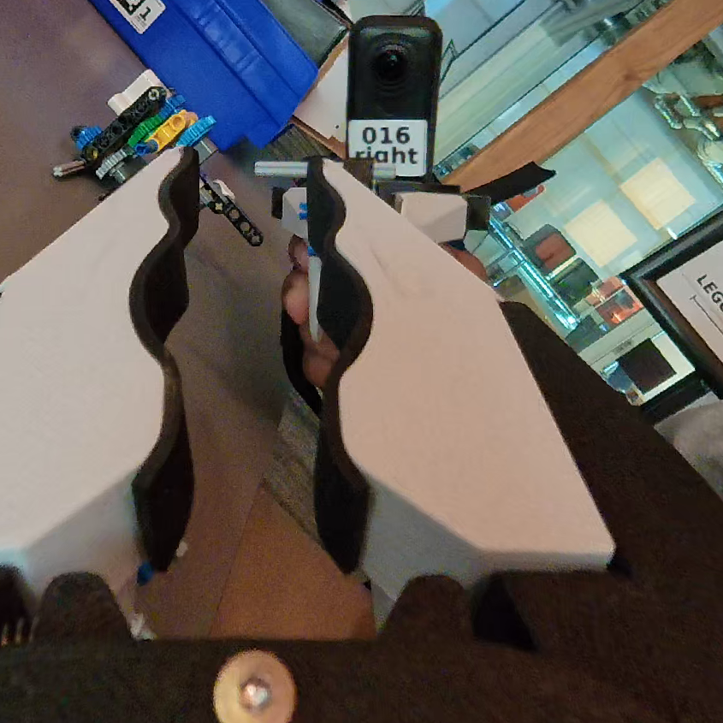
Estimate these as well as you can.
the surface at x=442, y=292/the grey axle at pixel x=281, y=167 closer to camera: The surface at x=442, y=292
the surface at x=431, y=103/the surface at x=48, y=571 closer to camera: The surface at x=48, y=571
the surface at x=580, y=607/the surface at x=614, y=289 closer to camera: The surface at x=580, y=607
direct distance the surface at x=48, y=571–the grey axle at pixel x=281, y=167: 5.2 inches
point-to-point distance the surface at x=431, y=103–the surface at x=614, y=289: 207.8 inches
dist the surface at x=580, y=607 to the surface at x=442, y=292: 1.7 inches
